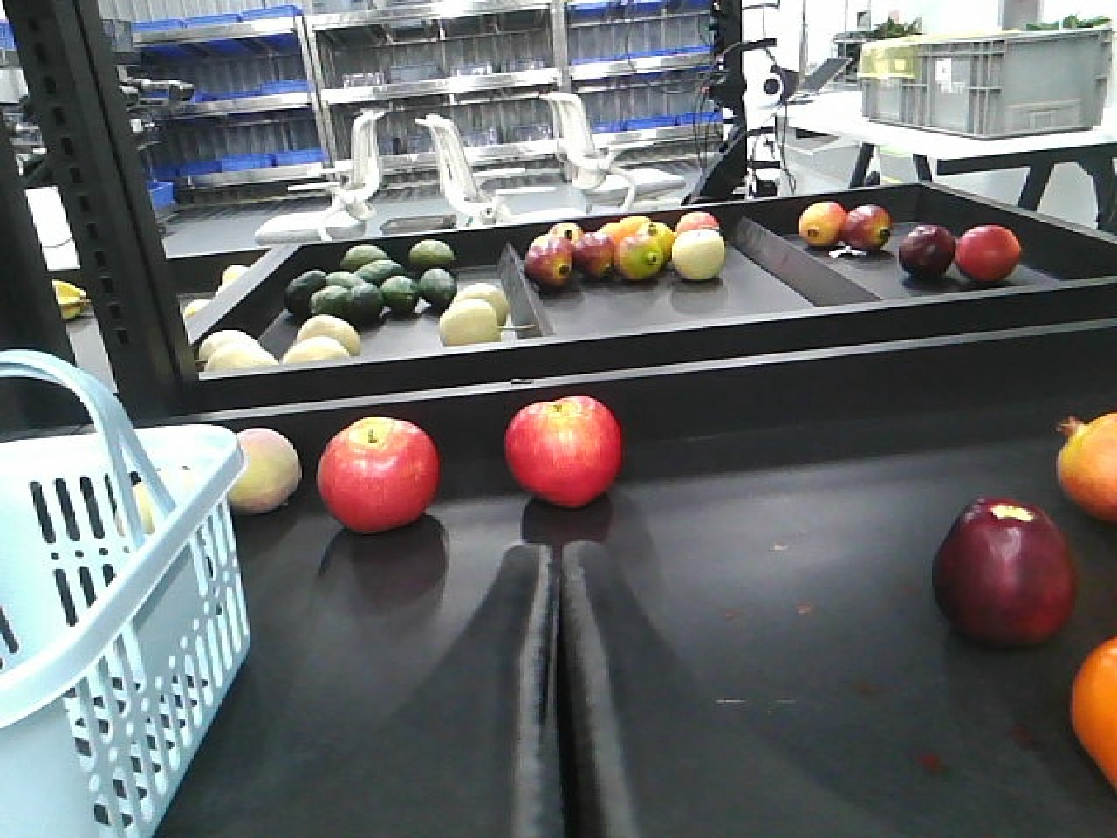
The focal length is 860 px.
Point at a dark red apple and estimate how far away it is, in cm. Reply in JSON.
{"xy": [929, 245], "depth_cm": 121.2}
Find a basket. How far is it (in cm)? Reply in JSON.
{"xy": [123, 620], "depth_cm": 38.5}
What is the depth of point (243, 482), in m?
0.745
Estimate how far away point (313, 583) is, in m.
0.664
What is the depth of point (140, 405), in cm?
84.3
